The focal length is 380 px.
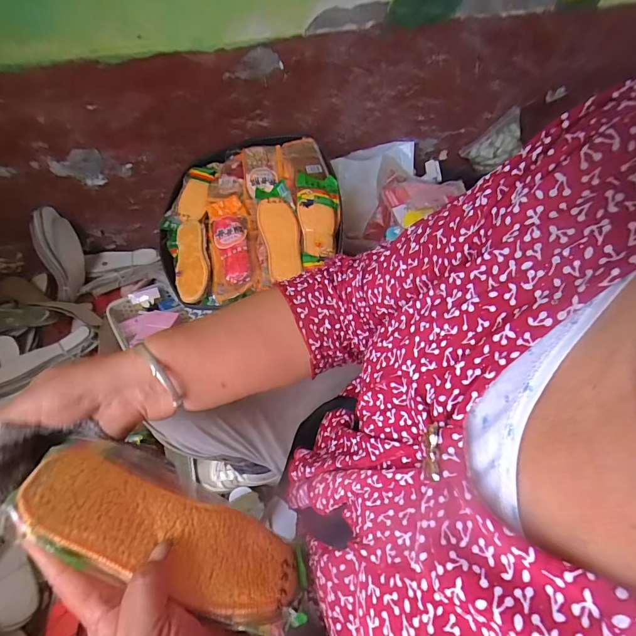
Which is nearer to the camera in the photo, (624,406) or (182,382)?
(624,406)

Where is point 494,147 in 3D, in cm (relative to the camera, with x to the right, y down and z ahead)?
(60.6, -58.4, 130.1)

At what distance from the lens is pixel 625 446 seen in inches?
5.77

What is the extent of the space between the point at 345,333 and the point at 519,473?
0.196 metres

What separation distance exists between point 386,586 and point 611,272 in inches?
7.75

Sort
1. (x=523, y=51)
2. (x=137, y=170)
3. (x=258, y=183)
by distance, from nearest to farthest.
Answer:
1. (x=258, y=183)
2. (x=137, y=170)
3. (x=523, y=51)

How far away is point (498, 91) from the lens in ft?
3.876

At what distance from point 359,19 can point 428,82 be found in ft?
0.931

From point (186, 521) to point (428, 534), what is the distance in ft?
0.590

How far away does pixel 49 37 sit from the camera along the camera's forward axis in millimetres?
797

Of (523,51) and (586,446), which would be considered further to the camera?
(523,51)

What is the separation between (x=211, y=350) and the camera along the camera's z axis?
303 mm

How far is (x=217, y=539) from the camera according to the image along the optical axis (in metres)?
0.284

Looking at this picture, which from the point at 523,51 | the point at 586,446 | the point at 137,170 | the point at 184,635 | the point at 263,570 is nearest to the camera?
the point at 586,446

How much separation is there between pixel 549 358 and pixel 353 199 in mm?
965

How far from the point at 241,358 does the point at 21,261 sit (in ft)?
3.578

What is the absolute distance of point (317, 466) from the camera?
0.301 m

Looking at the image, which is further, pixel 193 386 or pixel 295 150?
pixel 295 150

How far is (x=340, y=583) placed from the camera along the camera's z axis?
10.87 inches

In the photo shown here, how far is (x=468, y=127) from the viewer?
1252 mm

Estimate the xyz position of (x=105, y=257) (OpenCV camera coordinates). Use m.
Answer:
(-0.619, -0.176, 1.106)

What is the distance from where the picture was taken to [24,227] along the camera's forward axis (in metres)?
0.993

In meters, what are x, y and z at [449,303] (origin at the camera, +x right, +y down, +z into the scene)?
(0.081, -0.009, 0.233)
